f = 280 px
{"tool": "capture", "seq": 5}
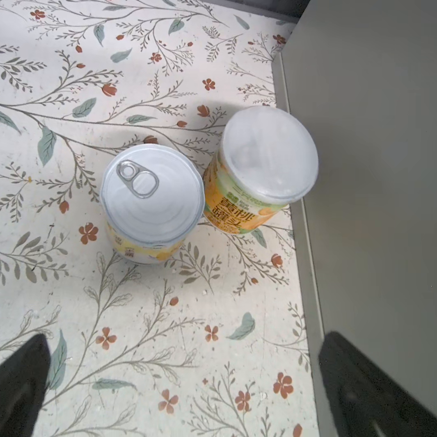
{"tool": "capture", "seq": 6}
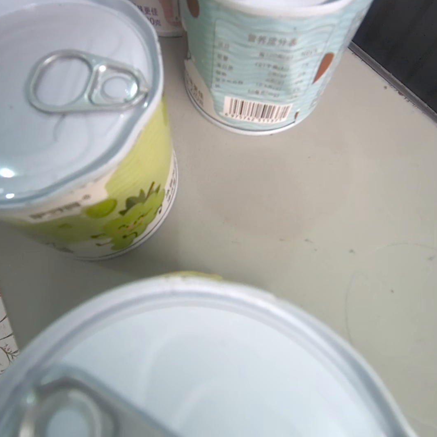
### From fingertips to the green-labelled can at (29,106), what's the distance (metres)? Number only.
0.086

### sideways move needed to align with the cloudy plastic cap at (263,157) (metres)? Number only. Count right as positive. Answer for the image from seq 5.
+0.060

